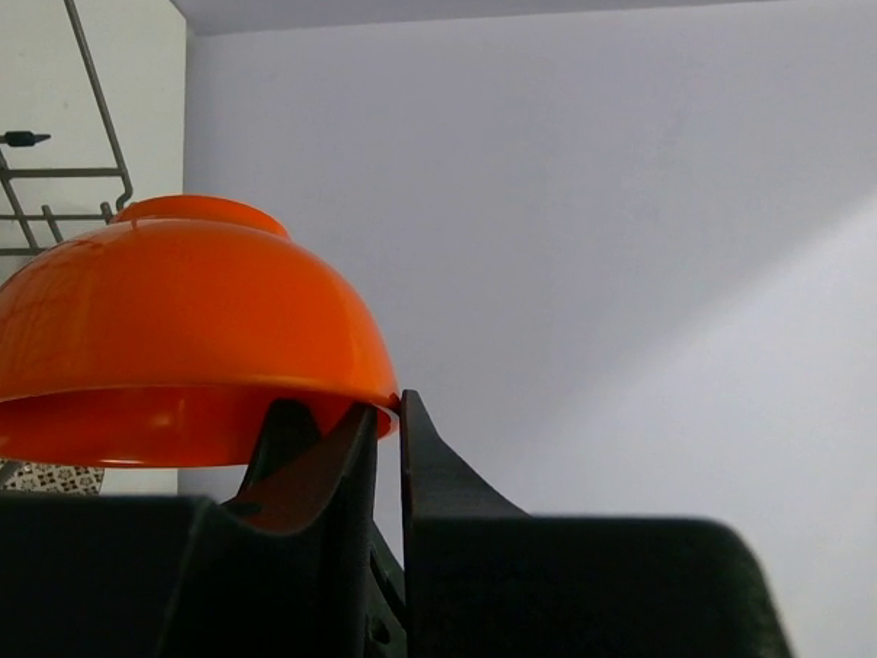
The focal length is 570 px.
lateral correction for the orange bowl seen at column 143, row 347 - left
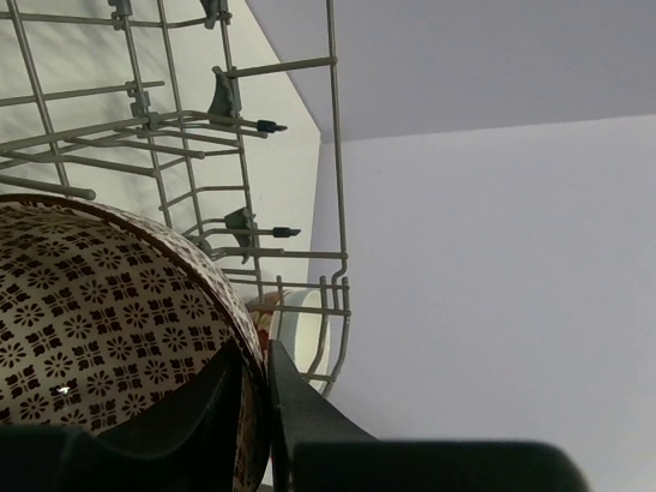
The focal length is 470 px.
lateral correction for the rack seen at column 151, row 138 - left
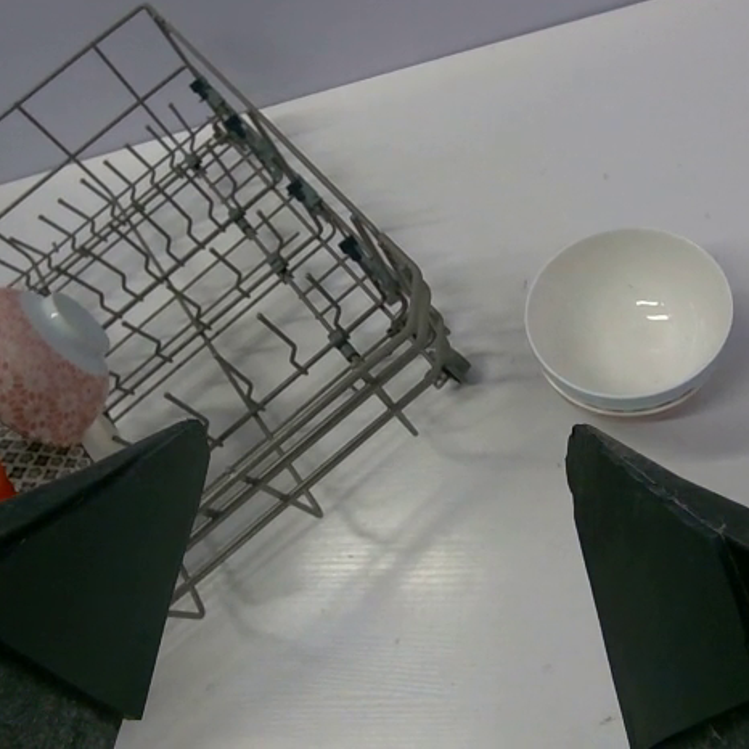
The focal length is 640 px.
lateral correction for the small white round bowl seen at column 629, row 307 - right
